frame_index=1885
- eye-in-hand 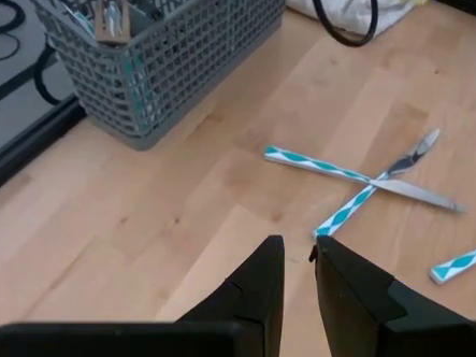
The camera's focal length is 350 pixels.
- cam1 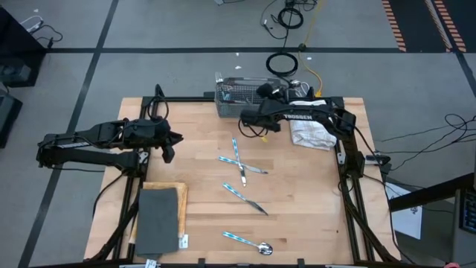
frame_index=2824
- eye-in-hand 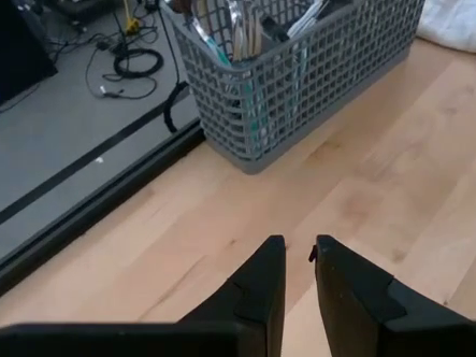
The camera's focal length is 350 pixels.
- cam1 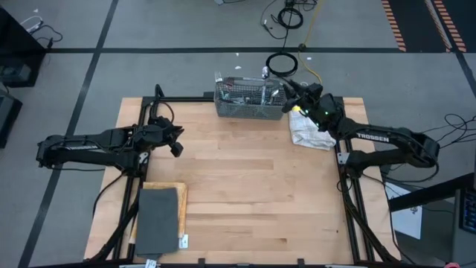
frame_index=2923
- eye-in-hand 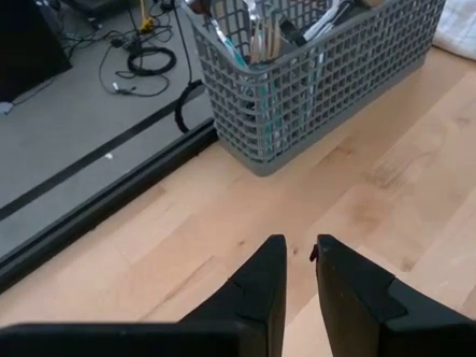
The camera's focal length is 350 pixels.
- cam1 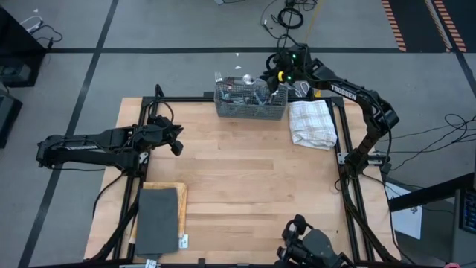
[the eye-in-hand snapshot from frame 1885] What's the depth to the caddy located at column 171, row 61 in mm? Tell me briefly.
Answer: About 341 millimeters from the camera.
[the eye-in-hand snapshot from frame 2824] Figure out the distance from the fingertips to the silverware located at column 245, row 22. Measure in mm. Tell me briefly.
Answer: About 193 millimeters.
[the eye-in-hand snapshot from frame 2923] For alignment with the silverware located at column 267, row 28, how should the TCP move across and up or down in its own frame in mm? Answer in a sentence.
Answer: 12 millimeters to the left and 82 millimeters up should do it.
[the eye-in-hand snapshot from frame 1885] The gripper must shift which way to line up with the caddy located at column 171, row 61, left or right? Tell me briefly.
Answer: It's left for the caddy located at column 171, row 61.
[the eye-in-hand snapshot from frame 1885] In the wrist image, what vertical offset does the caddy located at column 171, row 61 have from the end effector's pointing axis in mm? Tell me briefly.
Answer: You need 61 millimeters up.
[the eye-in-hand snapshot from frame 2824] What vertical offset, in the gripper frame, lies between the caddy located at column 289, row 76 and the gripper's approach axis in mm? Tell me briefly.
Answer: I'd say 47 millimeters up.
